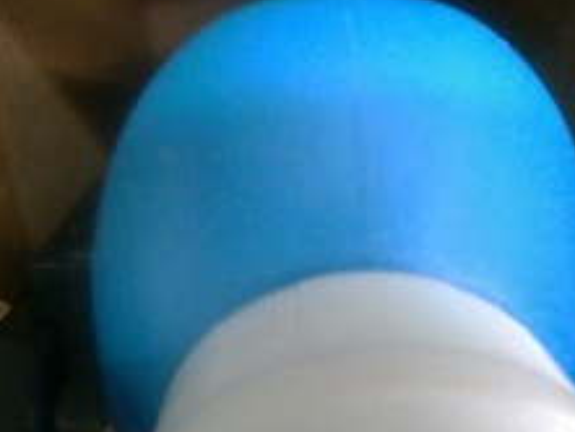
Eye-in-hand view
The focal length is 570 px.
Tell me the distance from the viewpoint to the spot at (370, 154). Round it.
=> It's roughly 3 in from the lens.
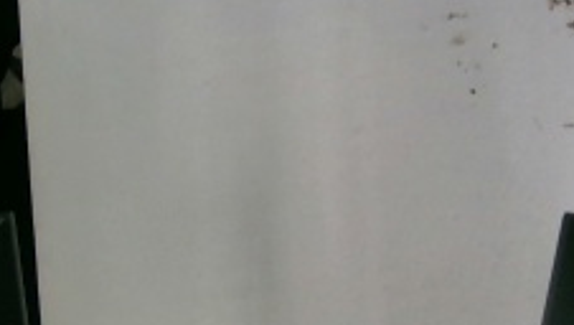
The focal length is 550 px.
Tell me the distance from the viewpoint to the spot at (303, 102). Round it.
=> It's roughly 9 in from the lens.
